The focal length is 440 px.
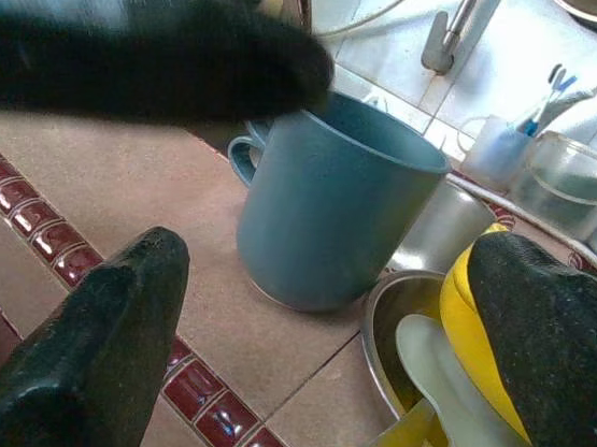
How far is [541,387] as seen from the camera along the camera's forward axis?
0.07m

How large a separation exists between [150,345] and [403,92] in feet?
2.19

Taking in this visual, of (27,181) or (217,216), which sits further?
(217,216)

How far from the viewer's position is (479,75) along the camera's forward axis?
2.000 ft

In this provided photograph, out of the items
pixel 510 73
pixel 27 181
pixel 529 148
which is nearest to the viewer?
pixel 27 181

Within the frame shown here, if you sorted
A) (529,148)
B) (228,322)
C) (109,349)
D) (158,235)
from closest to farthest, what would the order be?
(109,349), (158,235), (228,322), (529,148)

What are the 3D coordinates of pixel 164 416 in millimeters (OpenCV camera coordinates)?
(-54, 78, 174)

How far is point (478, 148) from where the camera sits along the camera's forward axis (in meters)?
0.58

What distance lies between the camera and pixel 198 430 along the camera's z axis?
0.16 m

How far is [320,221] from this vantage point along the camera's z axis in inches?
7.69

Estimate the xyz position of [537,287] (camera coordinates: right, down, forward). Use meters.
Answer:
(0.040, 0.011, 0.072)

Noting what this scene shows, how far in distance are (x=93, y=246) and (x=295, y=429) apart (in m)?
0.13

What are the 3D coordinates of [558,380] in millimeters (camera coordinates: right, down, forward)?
(40, 24, 66)

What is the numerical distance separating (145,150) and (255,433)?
0.713ft

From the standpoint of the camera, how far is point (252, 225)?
0.22 m

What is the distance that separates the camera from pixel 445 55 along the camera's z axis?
0.58 meters

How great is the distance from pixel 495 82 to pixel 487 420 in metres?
0.55

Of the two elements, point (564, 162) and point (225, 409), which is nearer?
point (225, 409)

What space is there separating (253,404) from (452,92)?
1.921 ft

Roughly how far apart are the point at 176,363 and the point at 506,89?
0.59 meters

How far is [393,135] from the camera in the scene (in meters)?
0.24

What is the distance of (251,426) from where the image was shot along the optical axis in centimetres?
16.5

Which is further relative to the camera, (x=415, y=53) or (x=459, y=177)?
(x=415, y=53)
